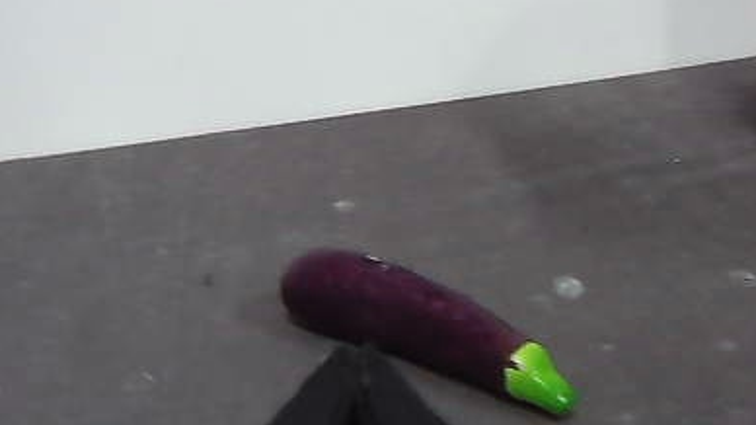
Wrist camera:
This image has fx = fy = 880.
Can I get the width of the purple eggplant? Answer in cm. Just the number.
3.9
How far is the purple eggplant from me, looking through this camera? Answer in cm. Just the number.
41.9
